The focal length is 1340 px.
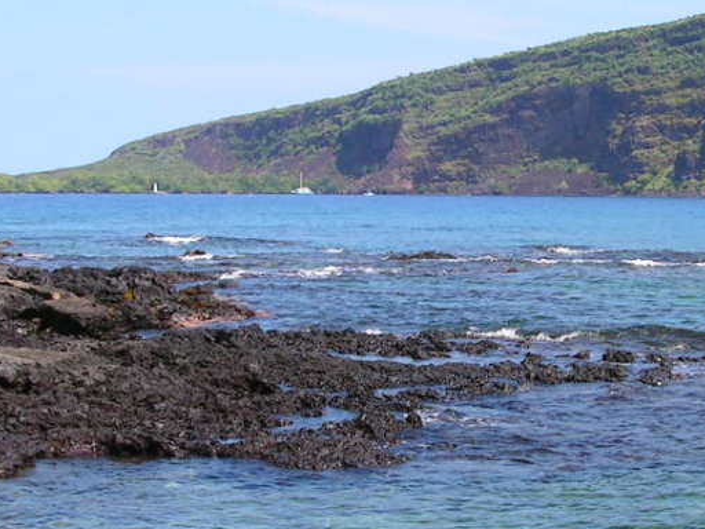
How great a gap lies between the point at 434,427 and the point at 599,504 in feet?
14.5

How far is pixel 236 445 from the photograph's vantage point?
15733 millimetres

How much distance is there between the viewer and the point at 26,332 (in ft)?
82.0

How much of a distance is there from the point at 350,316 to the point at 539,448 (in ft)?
50.9

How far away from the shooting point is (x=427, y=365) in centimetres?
2254

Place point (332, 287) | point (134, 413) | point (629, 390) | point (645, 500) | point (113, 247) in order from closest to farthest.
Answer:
1. point (645, 500)
2. point (134, 413)
3. point (629, 390)
4. point (332, 287)
5. point (113, 247)

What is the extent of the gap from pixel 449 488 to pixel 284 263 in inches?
1481

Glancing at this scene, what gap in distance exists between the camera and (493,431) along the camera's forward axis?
56.0 ft

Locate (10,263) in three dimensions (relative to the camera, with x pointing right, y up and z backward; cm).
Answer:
(-1161, 0, -4736)

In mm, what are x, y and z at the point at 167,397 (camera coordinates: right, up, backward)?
(-2443, -1774, -18171)

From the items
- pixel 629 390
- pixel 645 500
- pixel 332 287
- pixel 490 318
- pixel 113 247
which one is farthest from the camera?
pixel 113 247

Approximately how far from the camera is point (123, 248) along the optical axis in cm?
6140

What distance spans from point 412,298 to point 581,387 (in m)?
15.9

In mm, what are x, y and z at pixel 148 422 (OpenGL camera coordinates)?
(-2484, -1937, -16742)

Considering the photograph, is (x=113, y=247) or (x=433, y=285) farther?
(x=113, y=247)

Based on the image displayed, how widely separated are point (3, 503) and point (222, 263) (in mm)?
37629

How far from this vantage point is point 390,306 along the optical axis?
3390 centimetres

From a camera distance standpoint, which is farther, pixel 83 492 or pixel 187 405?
pixel 187 405

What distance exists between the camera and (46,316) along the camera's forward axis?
25681mm

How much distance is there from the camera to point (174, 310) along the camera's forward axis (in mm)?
29246

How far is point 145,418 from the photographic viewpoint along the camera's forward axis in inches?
668

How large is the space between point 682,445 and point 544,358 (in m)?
7.90

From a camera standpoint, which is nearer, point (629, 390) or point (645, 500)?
point (645, 500)
